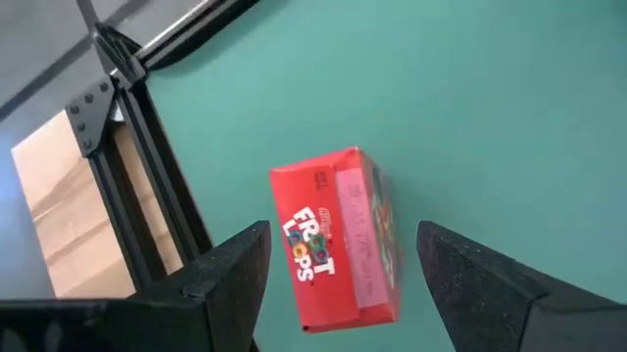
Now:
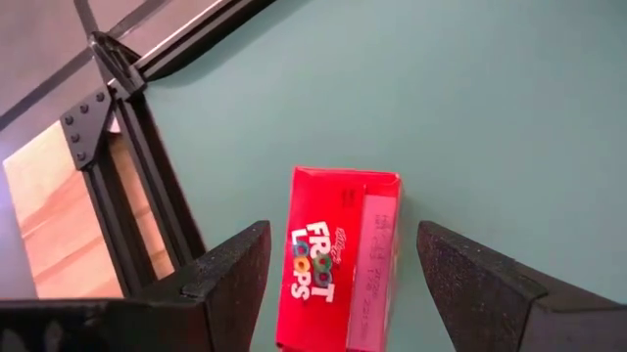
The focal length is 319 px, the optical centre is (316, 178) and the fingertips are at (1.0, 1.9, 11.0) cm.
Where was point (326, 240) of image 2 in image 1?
[313, 222]
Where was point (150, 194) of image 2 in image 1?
[153, 180]
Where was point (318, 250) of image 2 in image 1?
[310, 233]
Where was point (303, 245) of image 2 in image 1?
[295, 234]
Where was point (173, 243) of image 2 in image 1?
[177, 228]
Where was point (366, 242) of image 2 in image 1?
[347, 211]
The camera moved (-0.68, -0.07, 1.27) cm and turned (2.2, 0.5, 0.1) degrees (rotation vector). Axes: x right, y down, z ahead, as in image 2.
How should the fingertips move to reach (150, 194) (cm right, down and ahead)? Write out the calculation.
Match in image 1: (153, 180)
Lens distortion: small
Without the rotation = (153, 180) rotated by (-2.2, -0.5, -0.1) degrees = (149, 193)
Parallax in x = 149 - 150 = -1 px, too small to triangulate
Estimated depth ≈ 26.9 cm
Right of the camera = (x - centre x) × depth / focal length = (150 - 316) × 26.9 / 319 = -14.0 cm
Down from the camera = (y - centre y) × depth / focal length = (194 - 178) × 26.9 / 319 = 1.3 cm
From the fingertips = (right, down, depth) - fingertips = (-14.0, 1.3, 26.9) - (1.0, 1.9, 11.0) = (-15.0, -0.6, 15.9) cm
Would closing now pinch that exact spot? no
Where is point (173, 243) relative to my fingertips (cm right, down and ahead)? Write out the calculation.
Match in image 1: (177, 228)
Lens distortion: small
Without the rotation = (177, 228) rotated by (-2.2, -0.5, -0.1) degrees = (173, 241)
Parallax in y = 241 - 243 = -2 px, too small to triangulate
Estimated depth ≈ 25.8 cm
Right of the camera = (x - centre x) × depth / focal length = (173 - 316) × 25.8 / 319 = -11.6 cm
Down from the camera = (y - centre y) × depth / focal length = (243 - 178) × 25.8 / 319 = 5.3 cm
From the fingertips = (right, down, depth) - fingertips = (-11.6, 5.3, 25.8) - (1.0, 1.9, 11.0) = (-12.6, 3.4, 14.8) cm
Would closing now pinch that exact spot? no
